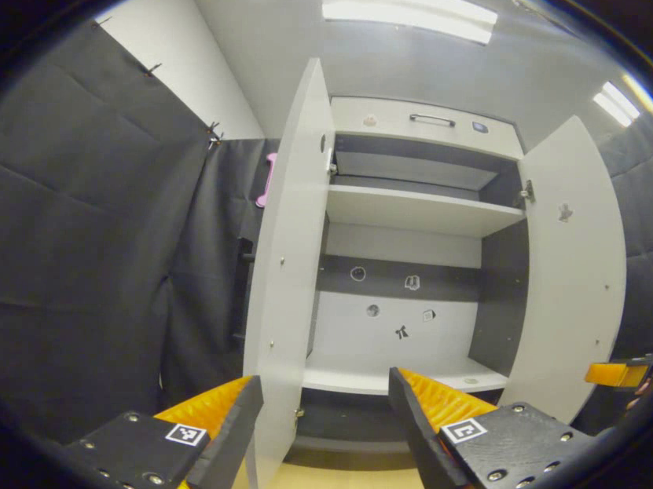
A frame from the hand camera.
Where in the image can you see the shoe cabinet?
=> (x=421, y=121)
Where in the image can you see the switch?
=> The camera can't see the switch from here.
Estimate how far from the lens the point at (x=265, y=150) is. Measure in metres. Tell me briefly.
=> The camera is 1.074 m from the point at (x=265, y=150).
